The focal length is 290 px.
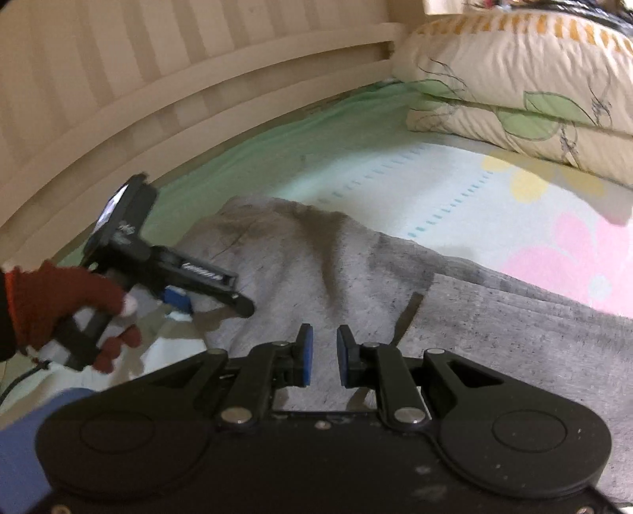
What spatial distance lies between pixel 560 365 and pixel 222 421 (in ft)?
0.840

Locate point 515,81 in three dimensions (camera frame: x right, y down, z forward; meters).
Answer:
(0.314, -0.300, 0.343)

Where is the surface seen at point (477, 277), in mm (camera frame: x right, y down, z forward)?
(149, 14, 261)

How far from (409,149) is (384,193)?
0.558 ft

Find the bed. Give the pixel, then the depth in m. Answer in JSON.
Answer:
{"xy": [356, 170], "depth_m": 0.505}

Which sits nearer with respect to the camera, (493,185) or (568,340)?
(568,340)

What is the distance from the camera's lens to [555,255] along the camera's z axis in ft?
0.873

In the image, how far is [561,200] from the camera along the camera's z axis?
326 millimetres

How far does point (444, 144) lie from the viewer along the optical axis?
514 millimetres

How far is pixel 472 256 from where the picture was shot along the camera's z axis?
0.300 metres

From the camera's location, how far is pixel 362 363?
0.096m

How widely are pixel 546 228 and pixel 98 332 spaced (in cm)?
49.8

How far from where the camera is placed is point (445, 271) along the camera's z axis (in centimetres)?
27.5

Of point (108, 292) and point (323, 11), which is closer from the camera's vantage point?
point (108, 292)

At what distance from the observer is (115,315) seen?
20.2cm

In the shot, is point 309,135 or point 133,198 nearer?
point 133,198

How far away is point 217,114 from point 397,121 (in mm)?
441

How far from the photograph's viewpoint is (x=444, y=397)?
6.7 cm
